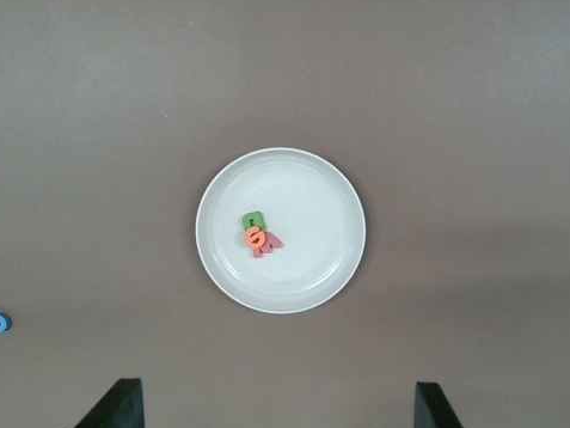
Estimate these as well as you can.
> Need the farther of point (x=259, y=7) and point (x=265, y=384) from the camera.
point (x=265, y=384)
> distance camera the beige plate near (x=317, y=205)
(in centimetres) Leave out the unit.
55.4
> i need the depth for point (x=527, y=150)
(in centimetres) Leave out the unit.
53.4
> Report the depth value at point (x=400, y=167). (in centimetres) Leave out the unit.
54.5
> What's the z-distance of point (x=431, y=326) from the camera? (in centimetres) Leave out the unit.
57.7
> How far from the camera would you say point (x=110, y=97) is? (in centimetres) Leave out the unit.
54.9
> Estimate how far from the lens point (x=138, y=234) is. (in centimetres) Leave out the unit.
57.6
